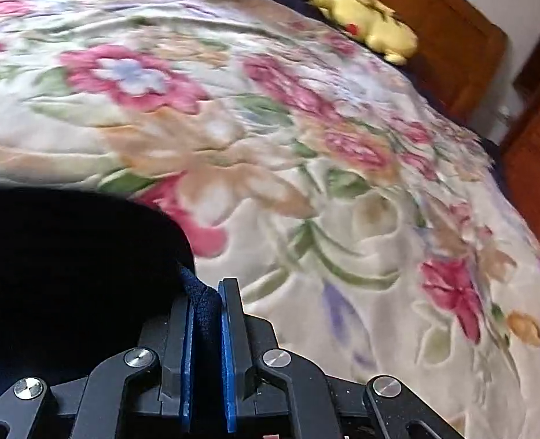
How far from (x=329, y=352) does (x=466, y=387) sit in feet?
0.710

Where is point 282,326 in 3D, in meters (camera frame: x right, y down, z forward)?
(0.014, 0.096, 0.321)

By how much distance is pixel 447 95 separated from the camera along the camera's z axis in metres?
1.398

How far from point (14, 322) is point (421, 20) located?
1646 millimetres

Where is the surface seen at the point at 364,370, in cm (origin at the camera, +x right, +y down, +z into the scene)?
(9.7, 14.8, 32.9)

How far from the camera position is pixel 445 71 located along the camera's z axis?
135.7cm

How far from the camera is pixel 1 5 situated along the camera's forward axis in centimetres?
48.5

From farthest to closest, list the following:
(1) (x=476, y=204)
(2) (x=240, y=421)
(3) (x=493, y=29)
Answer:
(3) (x=493, y=29) → (1) (x=476, y=204) → (2) (x=240, y=421)

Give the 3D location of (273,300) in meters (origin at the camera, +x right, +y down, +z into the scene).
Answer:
(0.005, 0.076, 0.337)

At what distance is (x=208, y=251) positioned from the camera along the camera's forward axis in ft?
1.115

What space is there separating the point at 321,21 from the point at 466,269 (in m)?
1.025

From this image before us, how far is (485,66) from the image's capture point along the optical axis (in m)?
1.324

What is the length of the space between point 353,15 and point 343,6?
2.00 inches

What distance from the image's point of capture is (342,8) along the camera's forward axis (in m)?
1.168

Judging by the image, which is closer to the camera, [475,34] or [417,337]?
[417,337]

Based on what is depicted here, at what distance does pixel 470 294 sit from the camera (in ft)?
1.682

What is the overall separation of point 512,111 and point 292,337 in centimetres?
171.9

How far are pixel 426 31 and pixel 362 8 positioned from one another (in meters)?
0.345

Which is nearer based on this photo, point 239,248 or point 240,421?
point 240,421

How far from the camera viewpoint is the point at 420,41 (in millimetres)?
1321

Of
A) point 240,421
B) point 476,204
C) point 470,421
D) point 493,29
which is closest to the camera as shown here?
point 240,421

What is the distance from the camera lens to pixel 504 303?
0.519 meters

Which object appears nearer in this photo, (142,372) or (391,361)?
(142,372)
